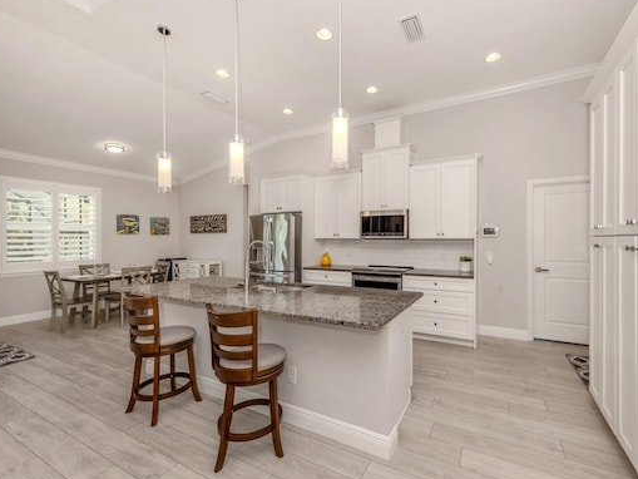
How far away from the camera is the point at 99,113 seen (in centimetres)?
461

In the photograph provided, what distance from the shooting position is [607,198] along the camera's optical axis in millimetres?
2037

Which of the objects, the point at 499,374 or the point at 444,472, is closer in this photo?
the point at 444,472

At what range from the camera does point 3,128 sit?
178 inches

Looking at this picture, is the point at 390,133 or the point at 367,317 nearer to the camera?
the point at 367,317

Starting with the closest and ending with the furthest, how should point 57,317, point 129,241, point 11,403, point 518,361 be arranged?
point 11,403 < point 518,361 < point 57,317 < point 129,241

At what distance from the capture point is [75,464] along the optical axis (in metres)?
1.77

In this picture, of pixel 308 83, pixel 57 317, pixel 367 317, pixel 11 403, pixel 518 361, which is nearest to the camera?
pixel 367 317

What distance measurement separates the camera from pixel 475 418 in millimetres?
2181

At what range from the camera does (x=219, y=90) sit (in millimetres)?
4325

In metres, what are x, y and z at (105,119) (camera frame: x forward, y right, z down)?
(4.76, -3.24, -1.81)

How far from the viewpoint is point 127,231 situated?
6.57m

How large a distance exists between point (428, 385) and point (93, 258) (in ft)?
20.9

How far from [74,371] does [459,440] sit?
362cm

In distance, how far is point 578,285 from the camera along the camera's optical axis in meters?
3.67

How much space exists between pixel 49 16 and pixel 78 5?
1.41ft

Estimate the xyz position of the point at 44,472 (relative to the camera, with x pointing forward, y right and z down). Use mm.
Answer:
(1713, -1583, 1347)

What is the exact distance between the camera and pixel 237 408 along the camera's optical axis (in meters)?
1.96

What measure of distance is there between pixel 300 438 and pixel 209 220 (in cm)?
595

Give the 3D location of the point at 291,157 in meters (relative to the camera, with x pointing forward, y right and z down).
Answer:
(5.80, -0.51, -1.53)

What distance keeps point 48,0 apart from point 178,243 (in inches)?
215

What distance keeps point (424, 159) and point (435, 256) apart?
1414mm

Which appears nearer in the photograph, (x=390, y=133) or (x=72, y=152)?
(x=390, y=133)
